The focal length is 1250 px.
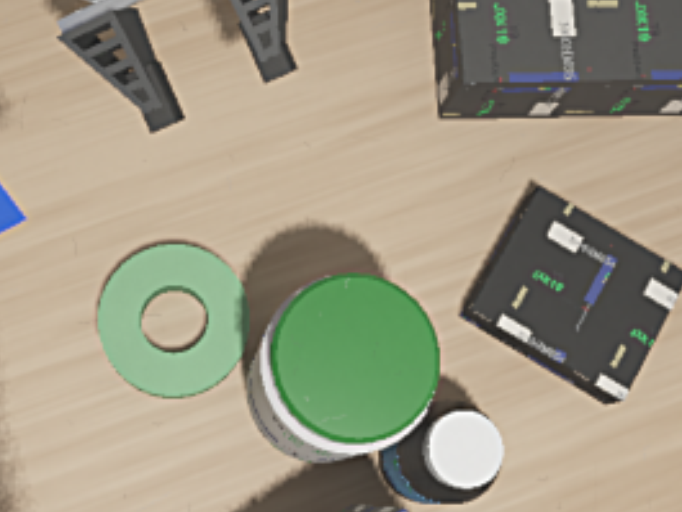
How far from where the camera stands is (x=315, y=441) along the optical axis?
1.532 feet

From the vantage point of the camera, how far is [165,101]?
436mm

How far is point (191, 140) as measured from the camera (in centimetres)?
62.0

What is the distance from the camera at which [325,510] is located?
0.594m

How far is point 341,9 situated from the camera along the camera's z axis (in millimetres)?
642

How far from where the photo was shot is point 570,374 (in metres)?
0.602

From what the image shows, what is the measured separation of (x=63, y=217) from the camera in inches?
23.82
